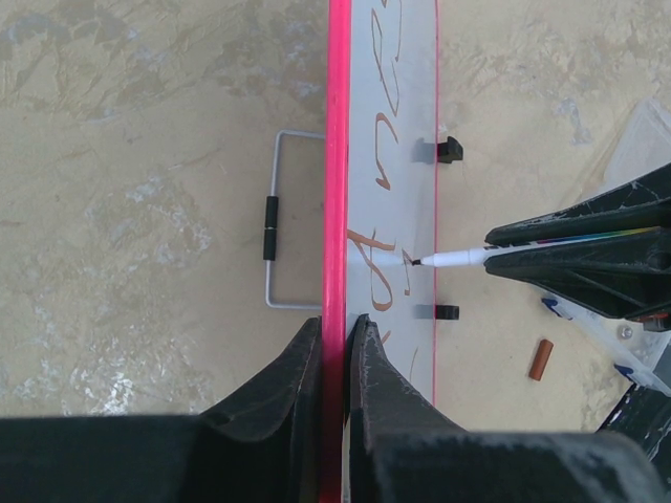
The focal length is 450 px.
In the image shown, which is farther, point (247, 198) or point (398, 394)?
point (247, 198)

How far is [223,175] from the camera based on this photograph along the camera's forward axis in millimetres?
385

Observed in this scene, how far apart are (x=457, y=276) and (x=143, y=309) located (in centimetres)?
28.0

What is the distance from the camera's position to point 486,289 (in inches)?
17.26

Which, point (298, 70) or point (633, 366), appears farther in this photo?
point (633, 366)

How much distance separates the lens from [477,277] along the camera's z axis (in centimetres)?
43.7

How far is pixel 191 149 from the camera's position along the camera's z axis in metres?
0.381

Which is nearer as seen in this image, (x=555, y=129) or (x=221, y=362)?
(x=221, y=362)

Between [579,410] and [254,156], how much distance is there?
0.417 meters

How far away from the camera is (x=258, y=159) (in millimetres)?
393

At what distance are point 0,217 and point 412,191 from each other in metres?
0.306

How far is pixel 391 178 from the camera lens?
19.5 cm

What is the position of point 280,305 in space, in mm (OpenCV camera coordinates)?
(-46, 46, 388)

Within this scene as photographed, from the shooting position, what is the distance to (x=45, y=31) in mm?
361

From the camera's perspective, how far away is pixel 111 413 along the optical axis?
35.5cm

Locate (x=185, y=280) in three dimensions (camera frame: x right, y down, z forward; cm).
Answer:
(-12.2, 2.3, 37.4)

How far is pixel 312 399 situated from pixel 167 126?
341 millimetres

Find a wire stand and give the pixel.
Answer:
[275,219]
